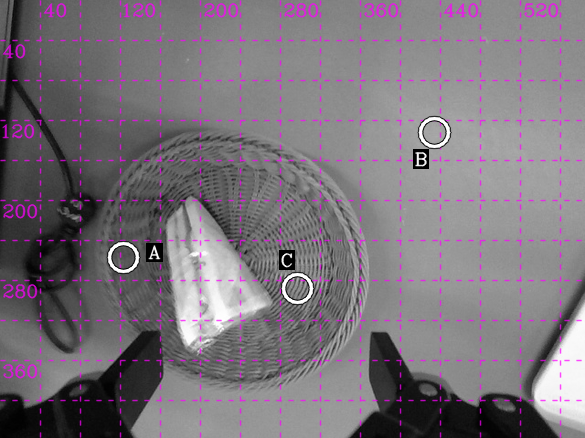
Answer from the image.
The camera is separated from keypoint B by three hundred seventy millimetres.
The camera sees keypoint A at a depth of four hundred seven millimetres.
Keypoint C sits four hundred nineteen millimetres from the camera.
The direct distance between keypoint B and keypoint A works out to three hundred seventy-one millimetres.
